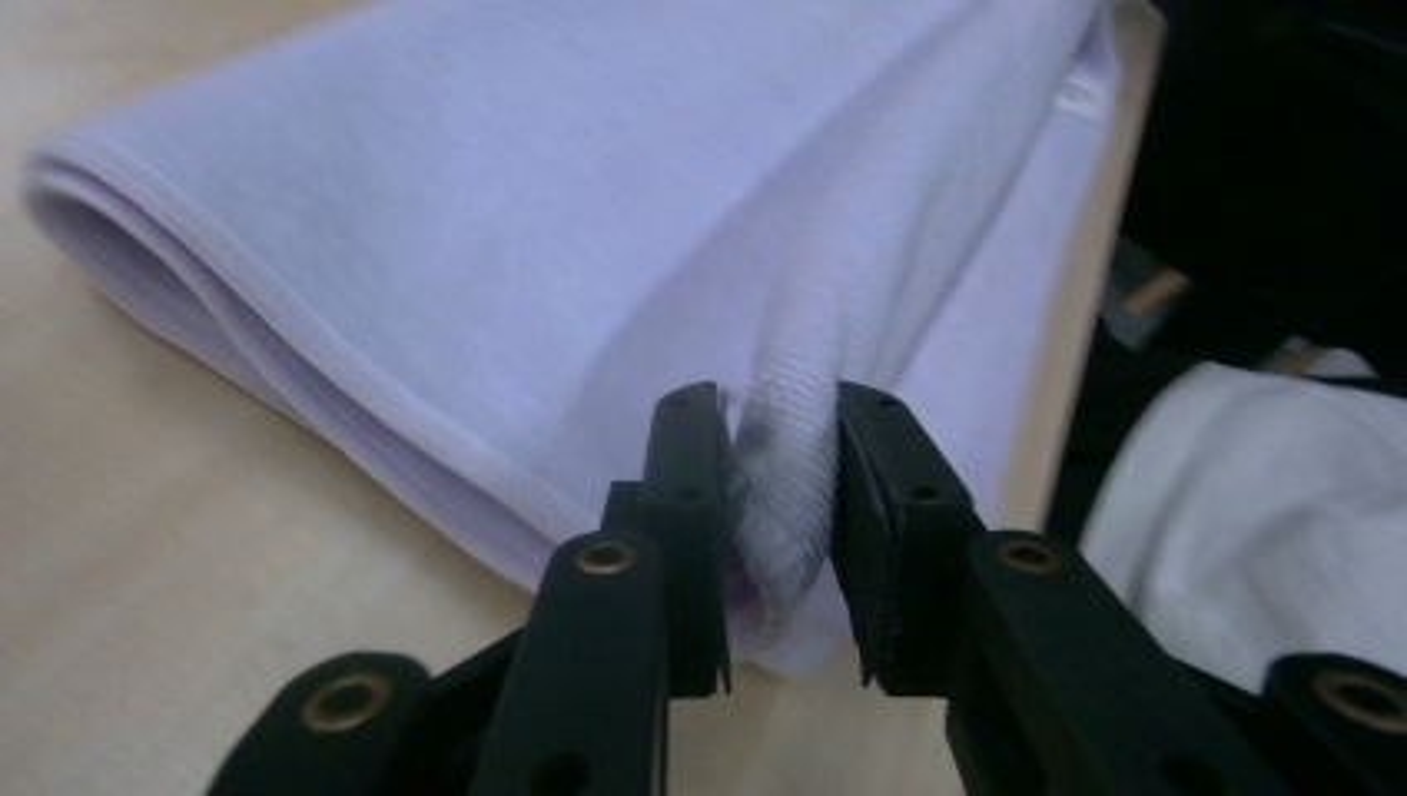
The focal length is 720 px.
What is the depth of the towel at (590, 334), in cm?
17.8
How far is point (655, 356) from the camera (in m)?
0.164
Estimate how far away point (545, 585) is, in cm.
6.6
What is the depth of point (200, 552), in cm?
12.0
